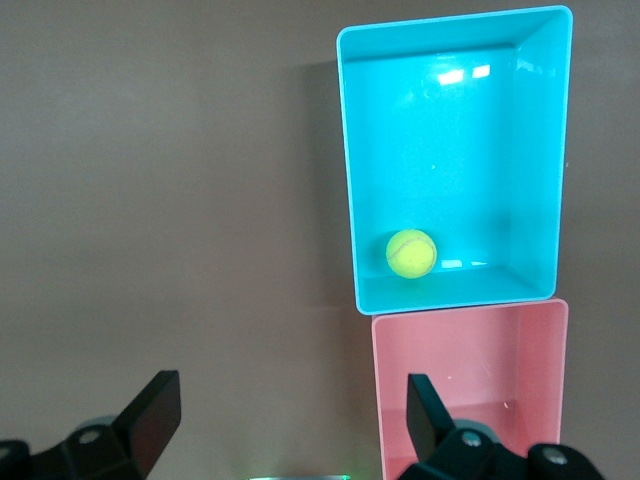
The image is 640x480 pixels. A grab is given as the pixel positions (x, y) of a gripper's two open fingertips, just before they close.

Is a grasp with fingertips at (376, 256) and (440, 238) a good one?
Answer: Yes

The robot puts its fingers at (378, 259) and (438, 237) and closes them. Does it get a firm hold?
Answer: Yes

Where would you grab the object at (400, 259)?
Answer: [[381, 261], [438, 244]]

